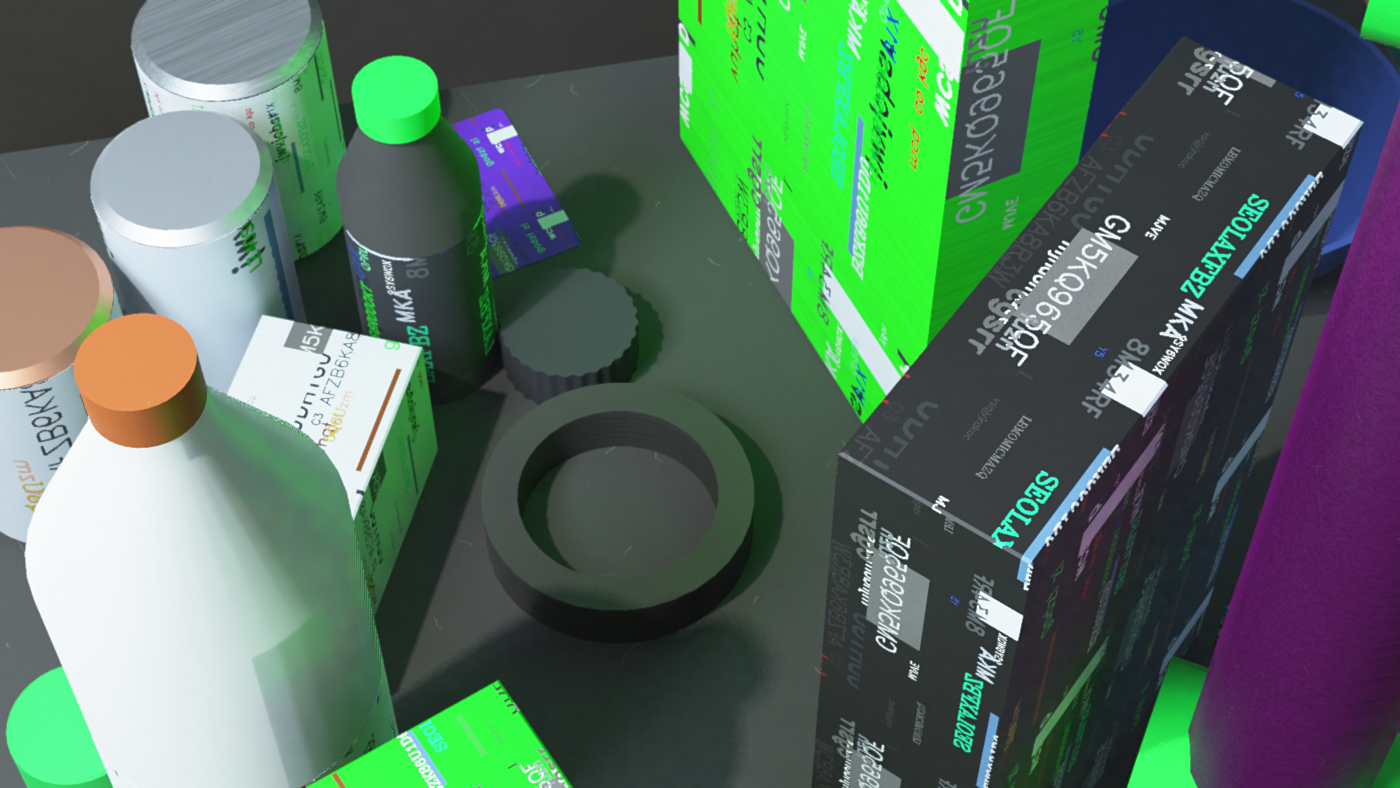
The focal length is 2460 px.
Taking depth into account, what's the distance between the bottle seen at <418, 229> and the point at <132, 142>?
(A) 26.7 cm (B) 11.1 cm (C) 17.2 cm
B
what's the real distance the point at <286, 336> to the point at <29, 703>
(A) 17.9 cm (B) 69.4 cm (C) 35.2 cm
A
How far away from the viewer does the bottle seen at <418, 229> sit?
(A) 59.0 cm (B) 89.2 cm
B
